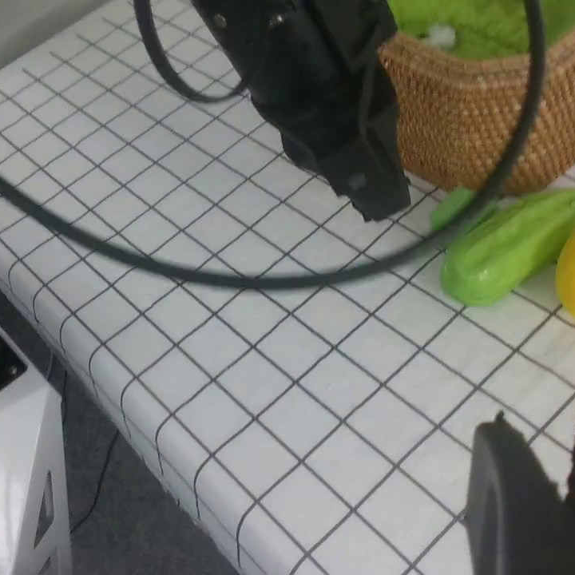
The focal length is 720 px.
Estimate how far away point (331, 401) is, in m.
0.506
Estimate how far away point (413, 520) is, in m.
0.444
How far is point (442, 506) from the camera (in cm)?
44.5
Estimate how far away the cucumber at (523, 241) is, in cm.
50.4
